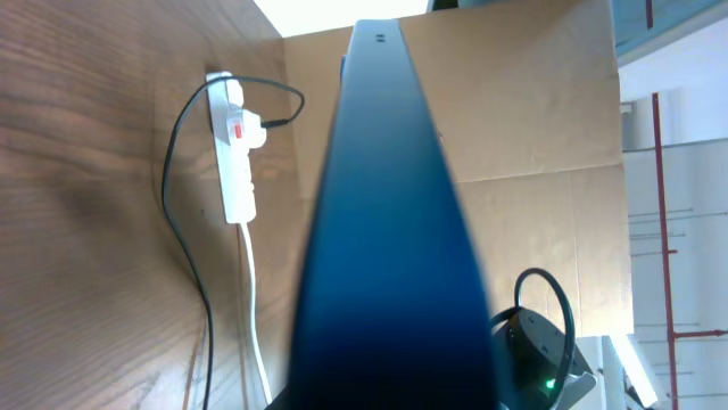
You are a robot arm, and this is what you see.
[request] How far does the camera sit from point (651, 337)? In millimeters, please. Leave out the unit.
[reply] 3002
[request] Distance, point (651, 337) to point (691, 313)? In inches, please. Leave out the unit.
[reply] 14.1
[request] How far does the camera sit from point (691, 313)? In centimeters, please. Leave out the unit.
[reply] 295.6
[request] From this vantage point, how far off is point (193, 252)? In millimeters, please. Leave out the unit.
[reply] 429
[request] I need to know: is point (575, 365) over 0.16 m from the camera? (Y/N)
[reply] Y.
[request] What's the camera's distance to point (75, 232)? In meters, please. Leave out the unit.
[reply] 0.272
